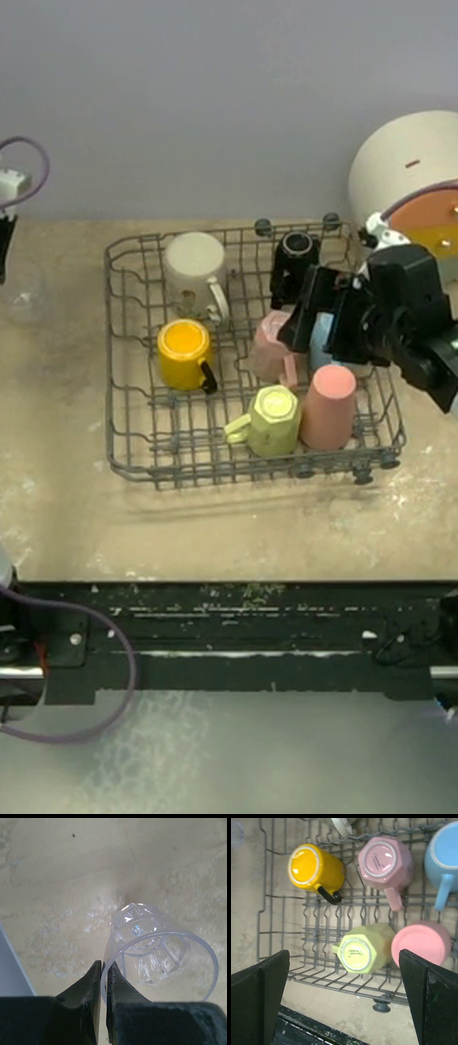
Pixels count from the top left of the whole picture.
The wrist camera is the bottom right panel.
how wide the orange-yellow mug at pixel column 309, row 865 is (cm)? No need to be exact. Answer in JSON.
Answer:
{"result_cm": 8}
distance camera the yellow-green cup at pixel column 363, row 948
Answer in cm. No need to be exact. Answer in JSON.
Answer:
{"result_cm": 27}
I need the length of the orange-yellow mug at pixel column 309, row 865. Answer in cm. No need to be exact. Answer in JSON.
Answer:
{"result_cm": 12}
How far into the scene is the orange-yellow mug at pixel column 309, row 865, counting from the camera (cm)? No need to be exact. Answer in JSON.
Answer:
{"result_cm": 34}
